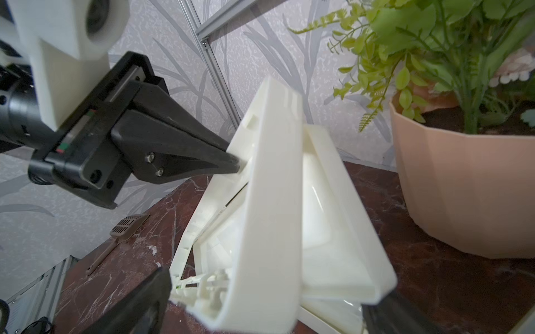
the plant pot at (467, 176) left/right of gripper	right
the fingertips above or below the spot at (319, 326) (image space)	above
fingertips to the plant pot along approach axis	96 millimeters
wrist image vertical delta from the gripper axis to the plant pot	up 1 millimeter
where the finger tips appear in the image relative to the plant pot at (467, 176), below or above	below
